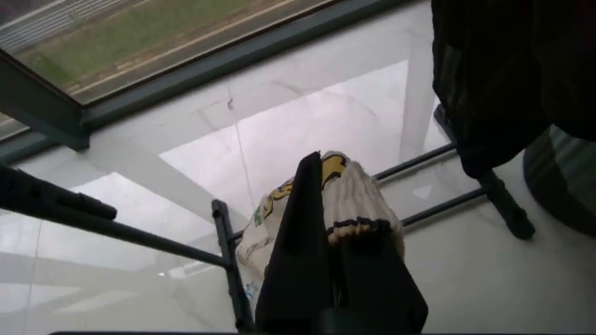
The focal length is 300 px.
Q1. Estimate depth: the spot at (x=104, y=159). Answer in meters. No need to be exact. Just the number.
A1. 1.10

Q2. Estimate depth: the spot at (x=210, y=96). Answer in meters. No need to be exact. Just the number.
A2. 1.10

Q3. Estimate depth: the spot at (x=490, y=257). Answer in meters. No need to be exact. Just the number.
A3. 0.69

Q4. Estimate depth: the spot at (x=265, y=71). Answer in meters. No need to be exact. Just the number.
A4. 1.09

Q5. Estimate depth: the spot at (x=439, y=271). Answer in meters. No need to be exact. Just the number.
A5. 0.71

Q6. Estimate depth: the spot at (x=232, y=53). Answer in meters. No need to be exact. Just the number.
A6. 1.09

